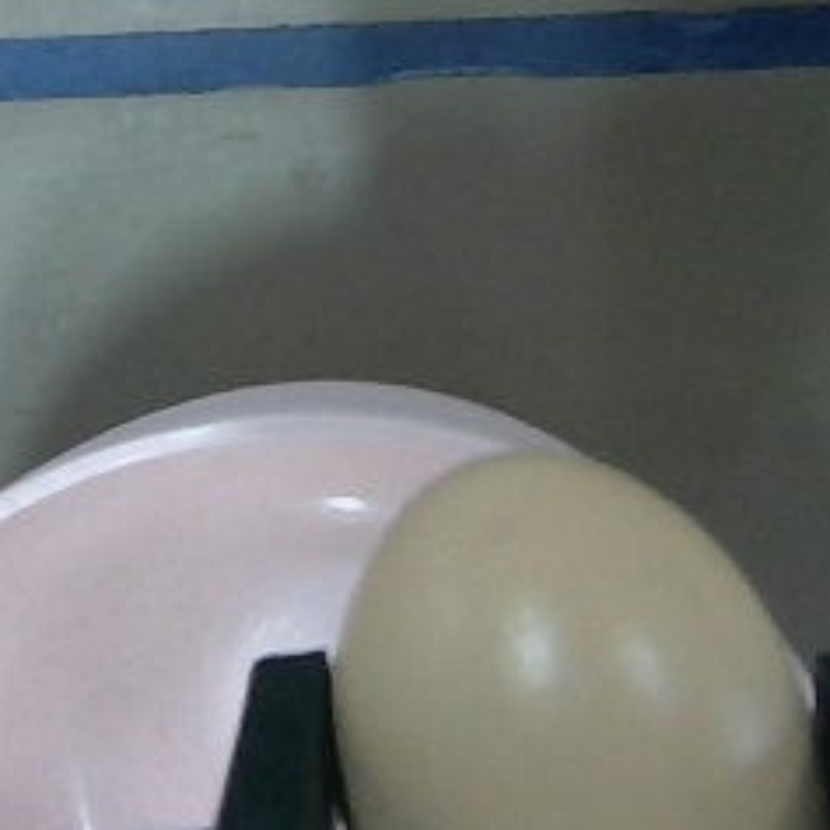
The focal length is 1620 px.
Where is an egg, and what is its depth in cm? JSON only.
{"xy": [569, 695], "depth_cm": 12.2}
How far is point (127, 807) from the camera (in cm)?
27.2
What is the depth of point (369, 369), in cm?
27.3
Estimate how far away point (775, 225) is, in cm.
26.8
